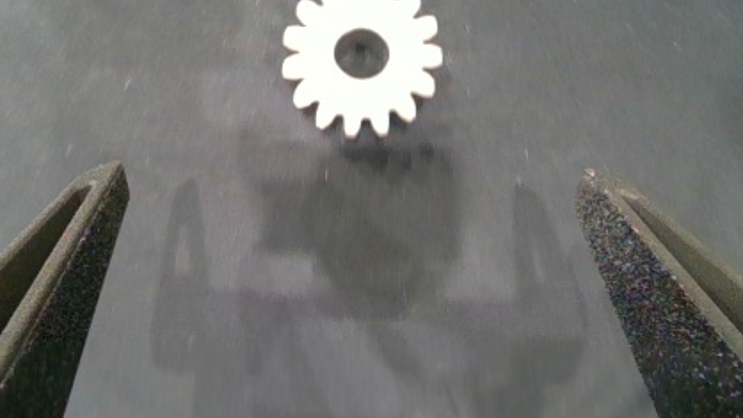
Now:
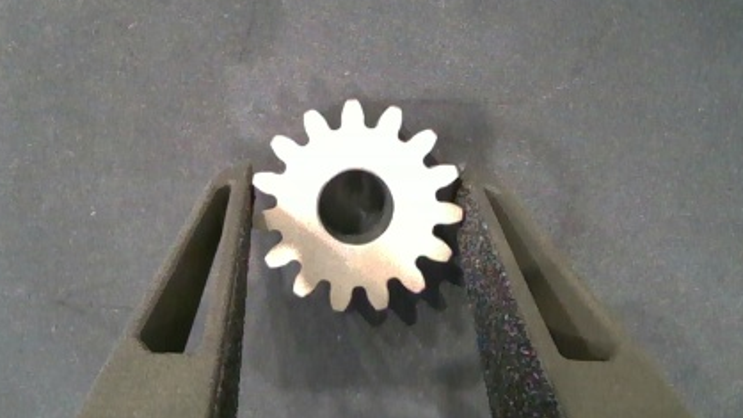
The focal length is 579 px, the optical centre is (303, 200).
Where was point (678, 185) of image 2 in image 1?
[586, 40]
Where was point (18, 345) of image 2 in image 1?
hidden
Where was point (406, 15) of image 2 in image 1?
out of view
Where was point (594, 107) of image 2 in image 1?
out of view
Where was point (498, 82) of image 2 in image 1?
out of view
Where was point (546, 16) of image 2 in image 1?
out of view
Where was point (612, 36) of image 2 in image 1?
out of view
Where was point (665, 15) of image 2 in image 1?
out of view
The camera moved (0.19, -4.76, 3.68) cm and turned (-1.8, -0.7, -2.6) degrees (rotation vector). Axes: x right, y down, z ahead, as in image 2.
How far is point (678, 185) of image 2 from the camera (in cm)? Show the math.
Match in image 1: (586, 40)
Lens distortion: small
With the camera's turn undone = (586, 40) rotated by (1.8, 0.7, 2.6) degrees = (605, 33)
Shift in y = 33 − 185 = -152 px
Pixels from centre = 33 − 200 = -167 px
Depth = (focal length × move down − pixels from centre × move ahead) / shift = (579 × (-4.76) − (-167) × 3.68) / (-152) = (-2756.04 − (-614.56)) / (-152) = -2141.48 / (-152) = 14.1 cm
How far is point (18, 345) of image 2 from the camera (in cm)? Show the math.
Match in image 1: hidden, so can't triangulate
Depth by eye ≈ 14.5 cm
